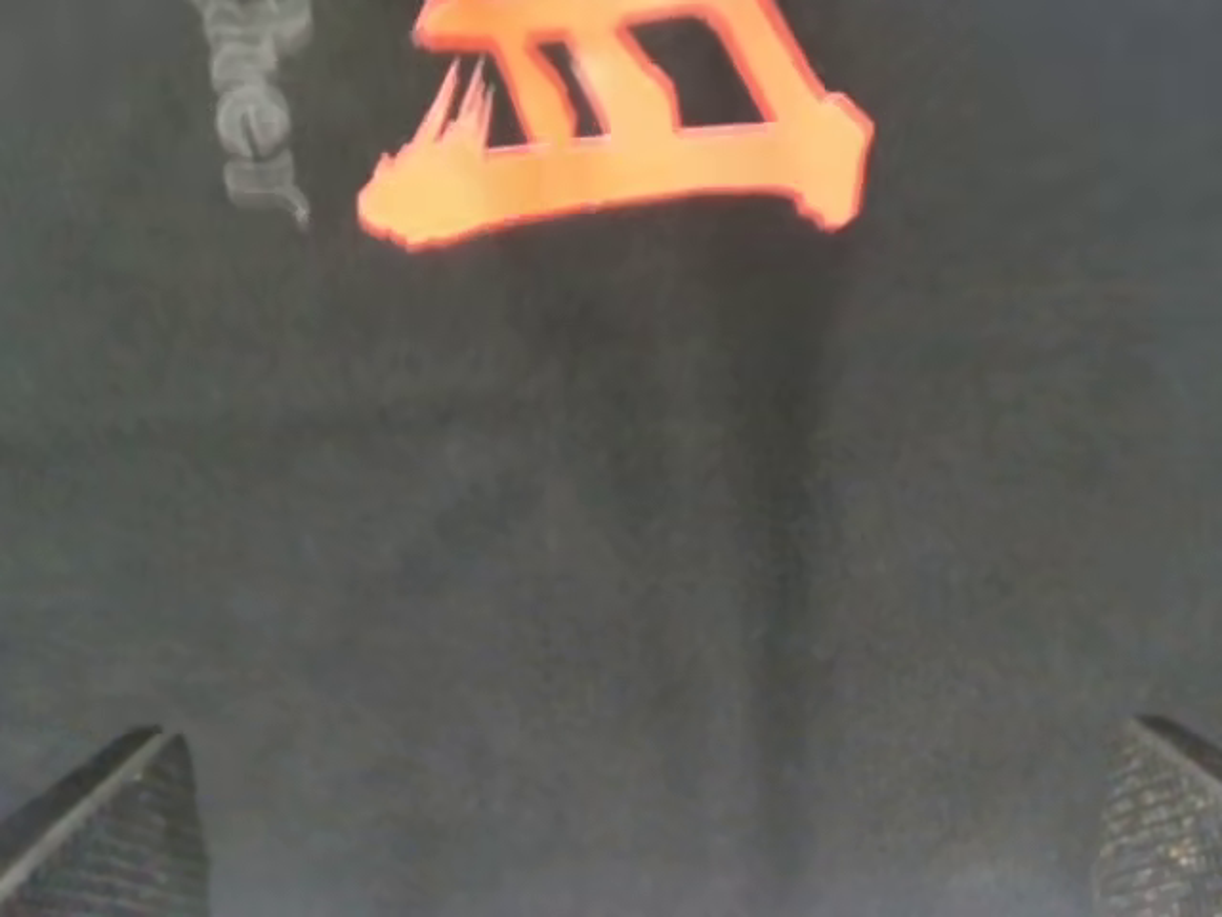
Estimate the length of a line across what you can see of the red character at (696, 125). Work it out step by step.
True size ≈ 5.6 cm
Edge pixels: (421, 125), (871, 125)
Size in pixels = 871 − 421 = 450 px
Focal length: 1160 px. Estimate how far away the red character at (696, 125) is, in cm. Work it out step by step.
Distance from the camera = focal length × true size ÷ size in pixels = 1160 × 5.6 ÷ 450 = 14.4 cm
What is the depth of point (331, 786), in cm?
17.5
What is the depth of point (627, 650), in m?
0.164
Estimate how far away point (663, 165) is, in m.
0.146
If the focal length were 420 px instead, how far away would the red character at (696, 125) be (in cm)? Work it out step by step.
Distance from the camera = focal length × true size ÷ size in pixels = 420 × 5.6 ÷ 450 = 5.2 cm
